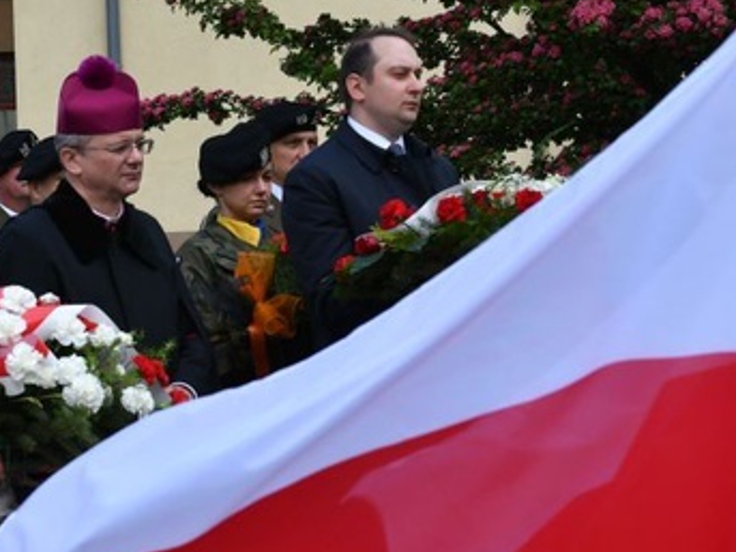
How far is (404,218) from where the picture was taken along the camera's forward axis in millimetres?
6846

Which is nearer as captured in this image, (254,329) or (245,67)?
(254,329)

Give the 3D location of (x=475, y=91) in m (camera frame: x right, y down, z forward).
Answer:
(0.61, -1.06, 13.06)

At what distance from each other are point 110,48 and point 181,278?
2309 cm

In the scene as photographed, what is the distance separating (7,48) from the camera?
33.5 metres

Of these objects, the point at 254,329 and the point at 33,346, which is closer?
the point at 33,346

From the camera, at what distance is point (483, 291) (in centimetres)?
346

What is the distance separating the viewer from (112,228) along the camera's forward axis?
21.8 ft

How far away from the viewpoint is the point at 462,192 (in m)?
6.85

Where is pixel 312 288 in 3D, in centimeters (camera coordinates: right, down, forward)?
(-18, 4, 716)

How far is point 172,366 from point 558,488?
10.9 feet

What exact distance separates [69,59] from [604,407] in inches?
1063

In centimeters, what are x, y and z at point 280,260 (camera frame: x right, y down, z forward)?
(-31, -5, 791)

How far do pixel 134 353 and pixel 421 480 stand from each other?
7.98 feet

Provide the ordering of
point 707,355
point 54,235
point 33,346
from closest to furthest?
point 707,355 < point 33,346 < point 54,235

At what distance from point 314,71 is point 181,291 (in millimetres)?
6936

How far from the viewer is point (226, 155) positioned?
27.6 ft

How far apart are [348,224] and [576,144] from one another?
20.4 feet

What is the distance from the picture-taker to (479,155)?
1322 centimetres

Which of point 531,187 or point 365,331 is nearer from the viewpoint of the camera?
point 365,331

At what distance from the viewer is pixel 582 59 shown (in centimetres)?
1277

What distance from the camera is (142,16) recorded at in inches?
1159

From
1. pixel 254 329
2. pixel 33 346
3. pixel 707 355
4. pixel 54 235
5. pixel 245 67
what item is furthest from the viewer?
pixel 245 67
